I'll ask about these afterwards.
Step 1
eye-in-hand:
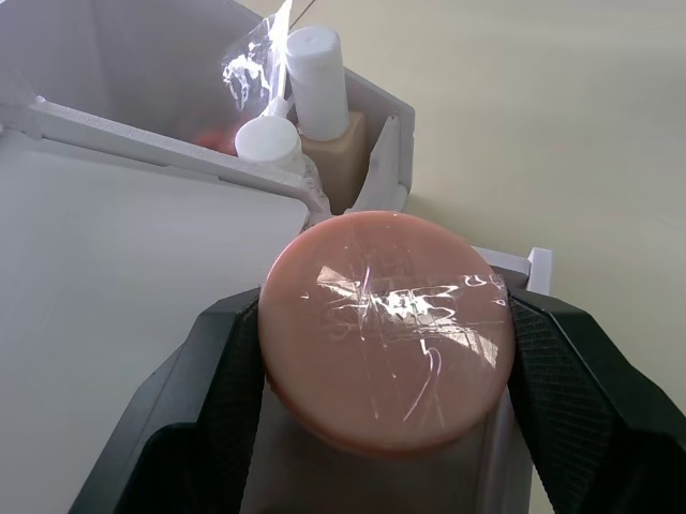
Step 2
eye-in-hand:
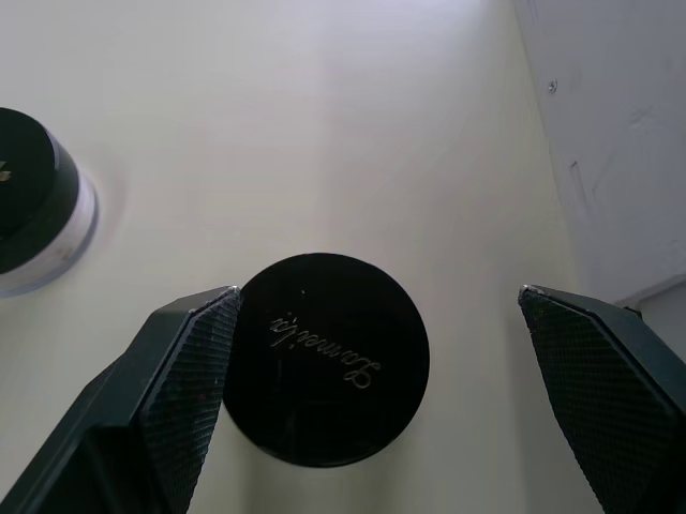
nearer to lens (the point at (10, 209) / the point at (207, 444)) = point at (207, 444)
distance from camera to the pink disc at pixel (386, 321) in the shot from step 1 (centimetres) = 8
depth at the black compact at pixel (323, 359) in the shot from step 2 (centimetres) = 10
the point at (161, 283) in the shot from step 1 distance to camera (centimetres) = 11
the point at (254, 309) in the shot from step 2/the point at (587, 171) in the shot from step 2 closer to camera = point at (254, 309) in the shot from step 2
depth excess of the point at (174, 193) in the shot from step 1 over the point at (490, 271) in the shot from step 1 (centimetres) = 3
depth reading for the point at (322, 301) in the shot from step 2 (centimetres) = 10
